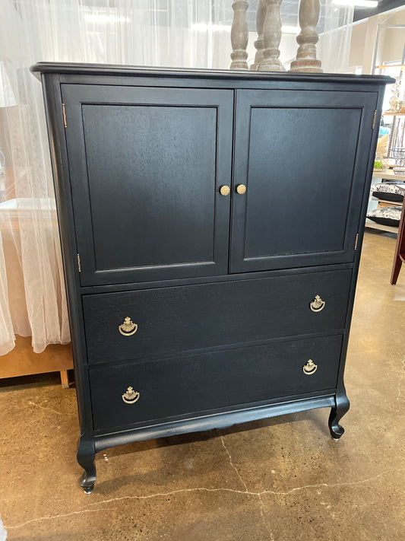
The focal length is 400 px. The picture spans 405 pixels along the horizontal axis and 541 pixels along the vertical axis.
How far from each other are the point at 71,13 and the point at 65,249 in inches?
39.6

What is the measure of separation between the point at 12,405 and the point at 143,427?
0.77m

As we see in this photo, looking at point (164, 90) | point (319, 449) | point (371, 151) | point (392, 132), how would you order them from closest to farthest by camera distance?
point (164, 90) → point (371, 151) → point (319, 449) → point (392, 132)

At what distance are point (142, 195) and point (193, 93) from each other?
307 millimetres

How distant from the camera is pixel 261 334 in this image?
4.56ft

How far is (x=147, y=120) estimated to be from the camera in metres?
1.07

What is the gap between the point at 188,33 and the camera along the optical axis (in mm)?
1666

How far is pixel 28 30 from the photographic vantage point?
148 centimetres

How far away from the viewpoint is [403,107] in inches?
178

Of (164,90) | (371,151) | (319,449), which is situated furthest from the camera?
(319,449)

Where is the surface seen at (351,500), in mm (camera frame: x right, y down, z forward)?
(506, 780, 1357)

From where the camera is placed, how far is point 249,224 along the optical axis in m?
1.24

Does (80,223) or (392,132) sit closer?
(80,223)

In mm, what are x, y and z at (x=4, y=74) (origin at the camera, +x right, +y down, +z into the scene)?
(-740, -732, 1490)

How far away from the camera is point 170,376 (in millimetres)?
1339

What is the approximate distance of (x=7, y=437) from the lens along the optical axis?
1.60 m

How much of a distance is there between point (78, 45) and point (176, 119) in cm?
79

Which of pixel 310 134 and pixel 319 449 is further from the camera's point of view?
pixel 319 449

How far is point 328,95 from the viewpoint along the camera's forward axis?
3.88 feet

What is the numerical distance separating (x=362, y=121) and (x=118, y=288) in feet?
2.98

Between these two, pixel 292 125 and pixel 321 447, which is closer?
pixel 292 125

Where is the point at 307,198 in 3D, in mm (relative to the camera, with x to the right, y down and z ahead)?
(334, -230, 1271)

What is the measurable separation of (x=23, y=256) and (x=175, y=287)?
77cm
